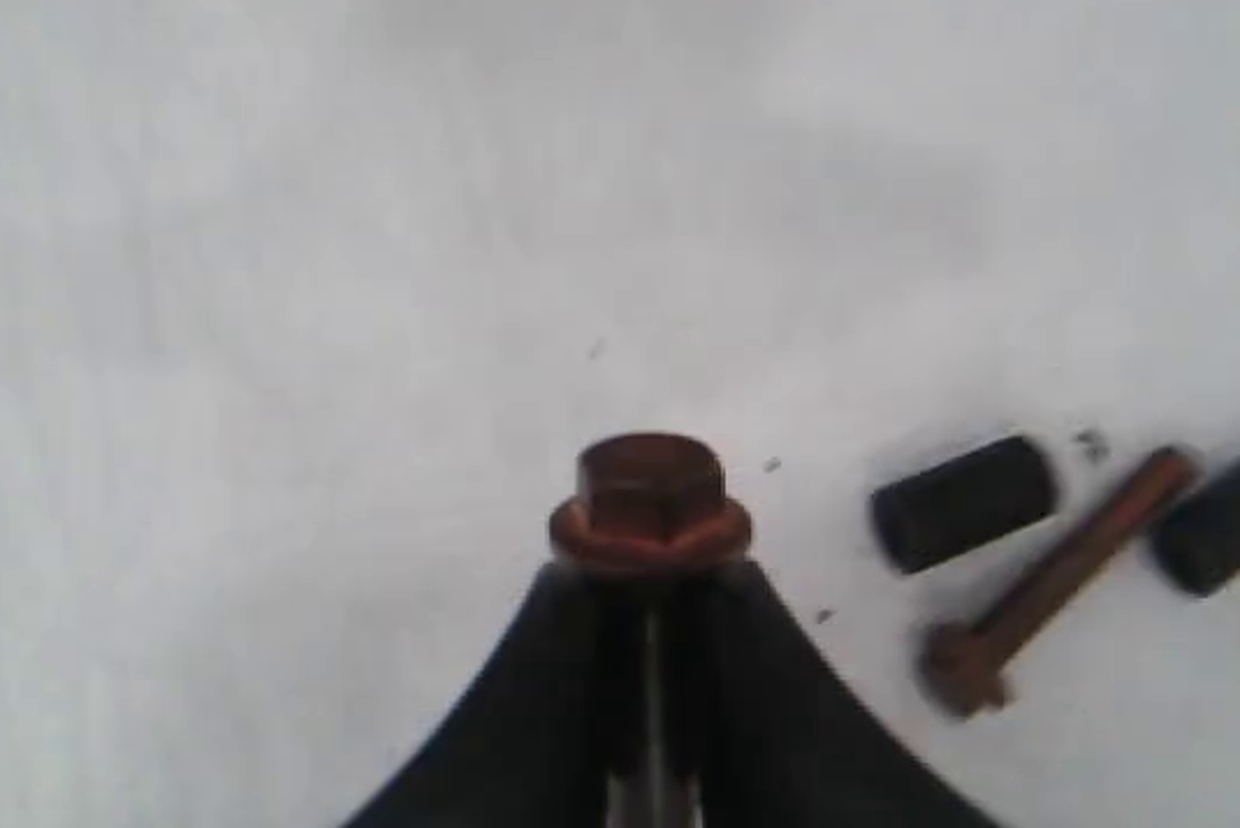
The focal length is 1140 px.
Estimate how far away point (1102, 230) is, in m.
0.290
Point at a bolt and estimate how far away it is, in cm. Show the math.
Position in the image: (965, 659)
Opposite edges: (938, 697), (1182, 452)
Span in pixels = sqrt((1182 - 938)^2 + (697 - 452)^2) = 346 px
Actual span: about 8.6 cm
Distance = focal length * actual span / span in pixels = 1140 * 8.6 / 346 = 28.3 cm
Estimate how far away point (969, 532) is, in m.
0.267
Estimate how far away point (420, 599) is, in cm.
24.9
